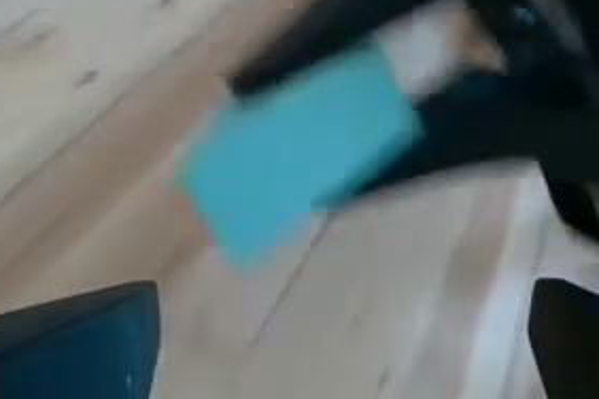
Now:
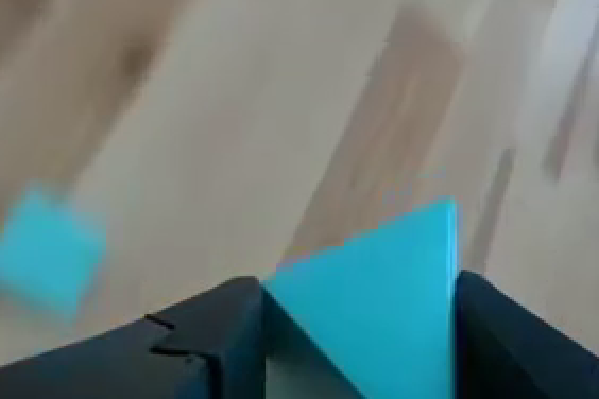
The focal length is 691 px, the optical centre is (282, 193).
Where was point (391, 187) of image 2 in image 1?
out of view
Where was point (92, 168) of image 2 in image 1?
out of view
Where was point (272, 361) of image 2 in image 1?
moved
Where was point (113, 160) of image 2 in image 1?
out of view
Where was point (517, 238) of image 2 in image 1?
out of view
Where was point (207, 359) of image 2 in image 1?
on the gripper
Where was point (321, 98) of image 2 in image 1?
out of view
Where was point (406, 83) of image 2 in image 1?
out of view
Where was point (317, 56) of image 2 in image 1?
out of view
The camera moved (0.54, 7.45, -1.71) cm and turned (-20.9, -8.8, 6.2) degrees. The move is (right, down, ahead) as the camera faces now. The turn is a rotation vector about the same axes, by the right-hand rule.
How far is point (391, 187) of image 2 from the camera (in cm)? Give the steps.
Same point in image 1: out of view, so can't triangulate
Depth: about 32.8 cm
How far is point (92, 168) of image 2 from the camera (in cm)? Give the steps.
Same point in image 1: out of view, so can't triangulate
Depth: about 25.4 cm
